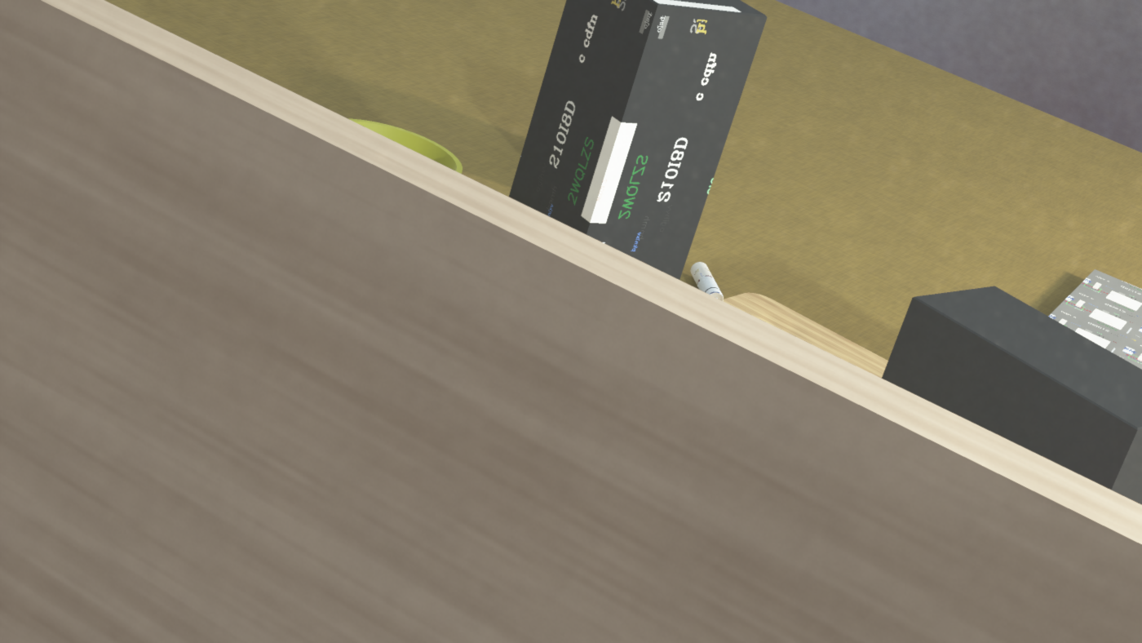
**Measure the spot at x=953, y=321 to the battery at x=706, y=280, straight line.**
9.1 inches.

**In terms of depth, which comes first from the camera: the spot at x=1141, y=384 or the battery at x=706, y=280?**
The spot at x=1141, y=384.

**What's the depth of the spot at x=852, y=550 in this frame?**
17.7 inches.

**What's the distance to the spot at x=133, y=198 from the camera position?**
20.9 inches.

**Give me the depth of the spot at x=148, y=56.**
20.4 inches.

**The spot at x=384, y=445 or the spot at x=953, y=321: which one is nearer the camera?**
The spot at x=384, y=445.

